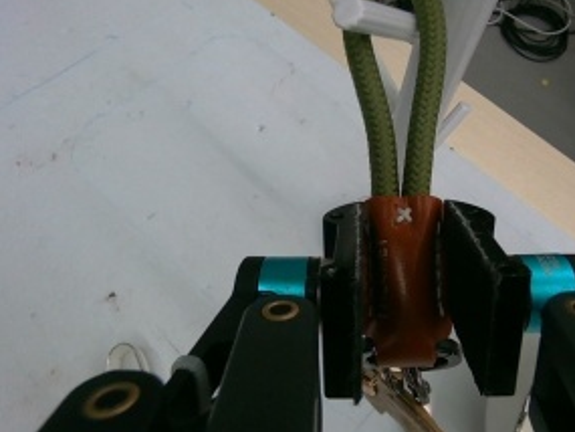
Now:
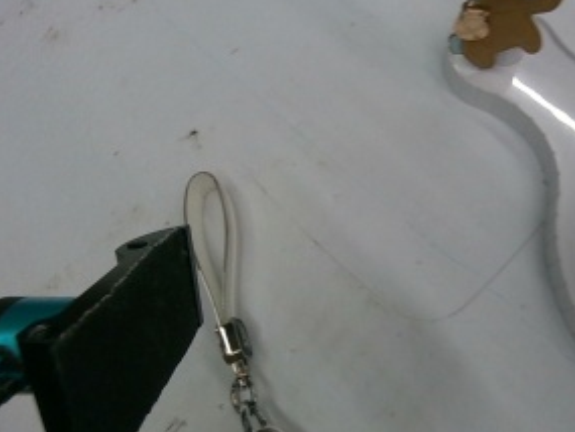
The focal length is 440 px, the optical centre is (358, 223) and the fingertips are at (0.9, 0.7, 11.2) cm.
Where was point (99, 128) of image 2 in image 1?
[16, 288]
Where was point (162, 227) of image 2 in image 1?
[80, 389]
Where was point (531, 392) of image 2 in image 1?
out of view
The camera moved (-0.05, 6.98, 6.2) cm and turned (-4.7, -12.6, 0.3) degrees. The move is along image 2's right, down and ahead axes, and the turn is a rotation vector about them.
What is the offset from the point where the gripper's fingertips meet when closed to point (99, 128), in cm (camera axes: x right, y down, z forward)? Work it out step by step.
Match in image 1: (16, 288)
Lens distortion: small
With the camera's turn undone = (16, 288) rotated by (4.7, 12.6, -0.3) degrees = (153, 247)
Disparity in y = 247 - 128 = 119 px
Pixels from centre = 247 - 223 = 24 px
Depth = (focal length * move down - pixels from centre * move ahead) / disparity = (440 * 6.98 - 24 * 6.2) / 119 = (3071.2 - 148.8) / 119 = 2922.4 / 119 = 24.6 cm
Right of the camera = (x - centre x) * depth / focal length = (99 - 358) * 24.6 / 440 = -14.5 cm
Down from the camera = (y - centre y) * depth / focal length = (128 - 223) * 24.6 / 440 = -5.3 cm
Offset = (right, down, depth) - fingertips = (-14.5, -5.3, 24.6) - (0.9, 0.7, 11.2) = (-15.4, -6.0, 13.4) cm
Is that point where the fingertips would close? no
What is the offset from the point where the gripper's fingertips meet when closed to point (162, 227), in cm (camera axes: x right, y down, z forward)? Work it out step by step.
Match in image 1: (80, 389)
Lens distortion: small
With the camera's turn undone = (80, 389) rotated by (4.7, 12.6, -0.3) degrees = (206, 336)
Disparity in y = 336 - 227 = 109 px
Pixels from centre = 336 - 223 = 113 px
Depth = (focal length * move down - pixels from centre * move ahead) / disparity = (440 * 6.98 - 113 * 6.2) / 109 = (3071.2 - 700.6) / 109 = 2370.6 / 109 = 21.7 cm
Right of the camera = (x - centre x) * depth / focal length = (162 - 358) * 21.7 / 440 = -9.7 cm
Down from the camera = (y - centre y) * depth / focal length = (227 - 223) * 21.7 / 440 = 0.2 cm
Offset = (right, down, depth) - fingertips = (-9.7, 0.2, 21.7) - (0.9, 0.7, 11.2) = (-10.6, -0.5, 10.5) cm
Is that point where the fingertips would close? no
